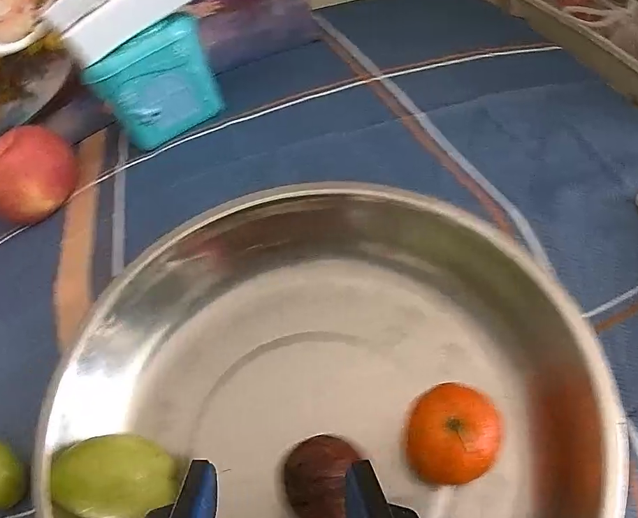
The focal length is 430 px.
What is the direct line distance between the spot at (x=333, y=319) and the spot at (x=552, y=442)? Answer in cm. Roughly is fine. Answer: About 11 cm.
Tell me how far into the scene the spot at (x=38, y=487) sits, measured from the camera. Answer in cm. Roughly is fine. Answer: About 13 cm.
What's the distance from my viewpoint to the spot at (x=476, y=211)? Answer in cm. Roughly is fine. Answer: About 21 cm.
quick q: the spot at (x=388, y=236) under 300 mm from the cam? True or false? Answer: True.
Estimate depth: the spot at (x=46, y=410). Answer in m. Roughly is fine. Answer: About 0.15 m.
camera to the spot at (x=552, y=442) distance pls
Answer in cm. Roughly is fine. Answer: About 13 cm.
